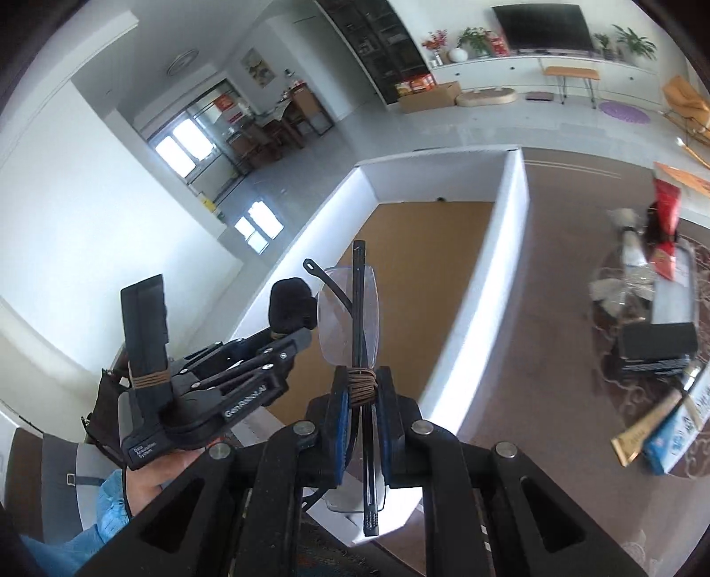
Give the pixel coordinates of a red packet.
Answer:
[666,231]

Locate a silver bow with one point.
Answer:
[626,284]

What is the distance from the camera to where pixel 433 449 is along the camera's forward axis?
0.222 ft

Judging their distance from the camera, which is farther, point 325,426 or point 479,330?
point 479,330

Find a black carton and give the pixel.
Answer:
(657, 342)

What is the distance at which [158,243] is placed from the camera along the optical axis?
1.48 metres

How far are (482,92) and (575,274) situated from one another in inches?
108.17

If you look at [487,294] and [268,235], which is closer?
[487,294]

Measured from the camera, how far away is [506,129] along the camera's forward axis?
1468 millimetres

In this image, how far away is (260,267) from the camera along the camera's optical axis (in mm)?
2150

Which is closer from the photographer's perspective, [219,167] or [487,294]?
[487,294]

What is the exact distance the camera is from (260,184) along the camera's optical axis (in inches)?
143.10

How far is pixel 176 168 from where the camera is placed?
3799 millimetres

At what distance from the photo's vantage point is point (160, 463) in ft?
0.35

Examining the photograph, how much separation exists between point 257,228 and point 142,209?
1.42 meters

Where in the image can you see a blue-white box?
[679,435]

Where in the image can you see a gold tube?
(644, 426)

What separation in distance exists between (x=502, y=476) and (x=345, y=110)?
478.7 centimetres

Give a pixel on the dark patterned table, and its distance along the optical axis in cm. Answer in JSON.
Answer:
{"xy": [555, 311], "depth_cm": 24.7}

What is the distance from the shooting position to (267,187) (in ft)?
10.84

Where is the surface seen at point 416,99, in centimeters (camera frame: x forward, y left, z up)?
(222.5, -59.3, 214.0)

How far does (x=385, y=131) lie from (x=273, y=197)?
4.850 feet

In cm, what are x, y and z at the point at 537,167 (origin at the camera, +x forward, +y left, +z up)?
(37.9, -32.8, 25.3)
